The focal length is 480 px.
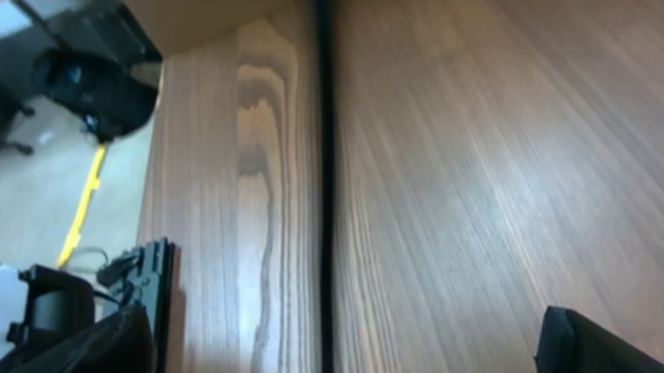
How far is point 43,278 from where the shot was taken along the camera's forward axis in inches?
15.59

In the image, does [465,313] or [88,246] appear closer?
[465,313]

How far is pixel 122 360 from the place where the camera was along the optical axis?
8.5cm

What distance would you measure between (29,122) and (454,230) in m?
2.645

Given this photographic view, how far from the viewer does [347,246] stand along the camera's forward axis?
0.484m

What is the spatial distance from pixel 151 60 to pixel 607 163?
2.260 meters

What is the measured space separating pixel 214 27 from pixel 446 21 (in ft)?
1.304

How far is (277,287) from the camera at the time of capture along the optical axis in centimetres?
48.9

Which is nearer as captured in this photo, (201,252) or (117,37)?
(201,252)

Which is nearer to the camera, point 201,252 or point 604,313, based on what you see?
point 604,313

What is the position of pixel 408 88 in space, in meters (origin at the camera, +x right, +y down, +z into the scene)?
(0.094, -0.120, 0.571)

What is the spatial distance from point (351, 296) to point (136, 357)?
1.219ft

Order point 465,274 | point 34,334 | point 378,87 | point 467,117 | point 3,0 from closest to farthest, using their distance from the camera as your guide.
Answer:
point 34,334
point 465,274
point 467,117
point 378,87
point 3,0

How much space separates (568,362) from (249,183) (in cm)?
51.9

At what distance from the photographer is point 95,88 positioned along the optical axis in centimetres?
198.5

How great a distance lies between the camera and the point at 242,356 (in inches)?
18.22

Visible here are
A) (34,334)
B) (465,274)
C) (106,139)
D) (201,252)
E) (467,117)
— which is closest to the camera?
(34,334)

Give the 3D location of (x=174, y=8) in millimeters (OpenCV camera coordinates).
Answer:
(-253, -288, 757)

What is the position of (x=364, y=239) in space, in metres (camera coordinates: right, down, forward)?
(0.034, 0.052, 0.480)

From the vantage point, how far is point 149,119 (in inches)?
83.79

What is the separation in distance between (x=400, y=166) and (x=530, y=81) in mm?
173

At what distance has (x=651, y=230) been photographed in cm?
38.3

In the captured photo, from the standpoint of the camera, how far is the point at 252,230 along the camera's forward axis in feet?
1.772
